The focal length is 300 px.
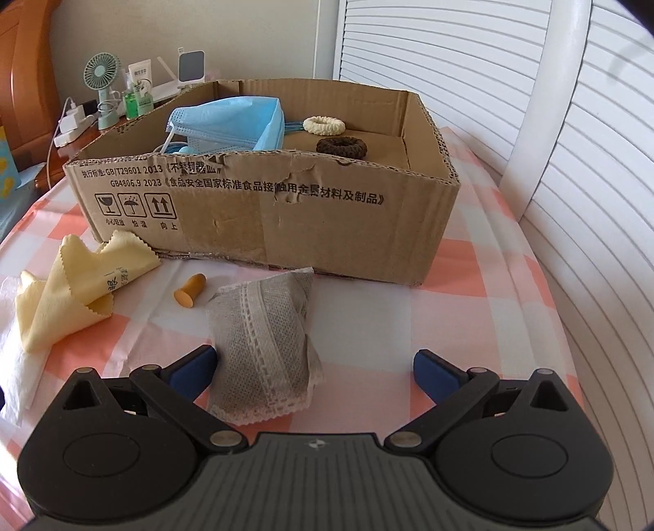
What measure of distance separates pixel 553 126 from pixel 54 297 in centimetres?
44.0

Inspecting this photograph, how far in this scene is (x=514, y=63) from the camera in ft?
0.822

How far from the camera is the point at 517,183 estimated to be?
28.3cm

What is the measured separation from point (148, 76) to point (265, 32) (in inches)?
16.61

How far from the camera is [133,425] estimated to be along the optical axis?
53 mm

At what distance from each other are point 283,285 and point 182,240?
82 millimetres

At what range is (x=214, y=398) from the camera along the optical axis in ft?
0.403

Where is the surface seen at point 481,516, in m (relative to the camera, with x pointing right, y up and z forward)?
(0.028, -0.040, 0.034)

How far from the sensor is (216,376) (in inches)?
5.00

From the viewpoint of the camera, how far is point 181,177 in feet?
0.484

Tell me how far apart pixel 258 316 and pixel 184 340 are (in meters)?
0.053

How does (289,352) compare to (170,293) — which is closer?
(289,352)

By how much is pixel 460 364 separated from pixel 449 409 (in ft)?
0.312

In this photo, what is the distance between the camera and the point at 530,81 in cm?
24.1

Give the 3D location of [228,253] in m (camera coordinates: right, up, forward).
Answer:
(-0.055, 0.017, 0.187)

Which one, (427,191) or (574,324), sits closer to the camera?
(427,191)

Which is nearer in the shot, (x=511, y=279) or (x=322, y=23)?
(x=511, y=279)

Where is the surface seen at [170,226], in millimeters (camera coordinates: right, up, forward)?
(-93, 34, 177)

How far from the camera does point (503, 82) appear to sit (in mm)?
283

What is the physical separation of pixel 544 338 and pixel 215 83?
43.3 cm

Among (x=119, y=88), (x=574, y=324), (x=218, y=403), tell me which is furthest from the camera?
(x=119, y=88)

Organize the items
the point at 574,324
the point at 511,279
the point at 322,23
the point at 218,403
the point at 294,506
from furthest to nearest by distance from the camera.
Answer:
the point at 322,23 > the point at 574,324 > the point at 511,279 > the point at 218,403 > the point at 294,506

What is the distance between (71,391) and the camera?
61 millimetres
